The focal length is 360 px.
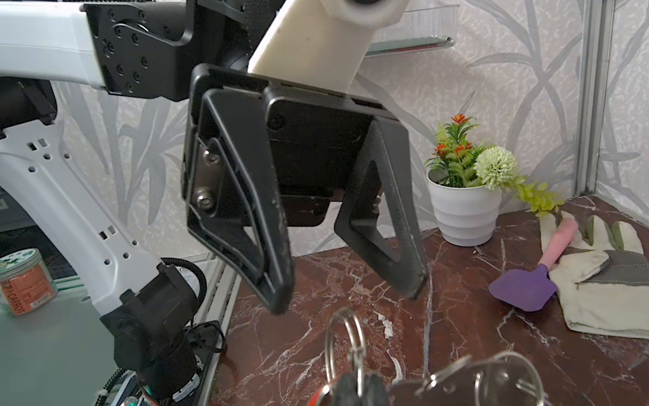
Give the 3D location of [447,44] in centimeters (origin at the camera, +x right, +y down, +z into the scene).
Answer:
(19.3, -23.3, 53.8)

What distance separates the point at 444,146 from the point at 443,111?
0.12 metres

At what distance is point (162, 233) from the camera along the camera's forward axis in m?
0.78

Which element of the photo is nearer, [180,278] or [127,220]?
[180,278]

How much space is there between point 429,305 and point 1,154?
20.17 inches

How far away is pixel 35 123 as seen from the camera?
1.252 ft

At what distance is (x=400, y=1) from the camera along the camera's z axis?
0.14 meters

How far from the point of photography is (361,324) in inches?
20.44

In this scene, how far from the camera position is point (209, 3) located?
0.22 metres

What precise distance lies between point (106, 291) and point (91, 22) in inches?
10.14

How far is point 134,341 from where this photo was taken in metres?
0.40

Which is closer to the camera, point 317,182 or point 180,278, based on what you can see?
point 317,182

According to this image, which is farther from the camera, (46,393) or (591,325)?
(46,393)

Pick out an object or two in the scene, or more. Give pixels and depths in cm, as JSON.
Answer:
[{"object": "purple trowel", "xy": [521, 289], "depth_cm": 48.8}, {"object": "work glove", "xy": [615, 284], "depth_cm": 46.9}]

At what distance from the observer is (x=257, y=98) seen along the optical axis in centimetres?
15.0

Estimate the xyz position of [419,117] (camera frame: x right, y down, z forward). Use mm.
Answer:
(190, -159, 694)

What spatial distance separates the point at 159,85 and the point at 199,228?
0.12 m

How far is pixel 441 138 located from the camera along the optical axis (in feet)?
2.06
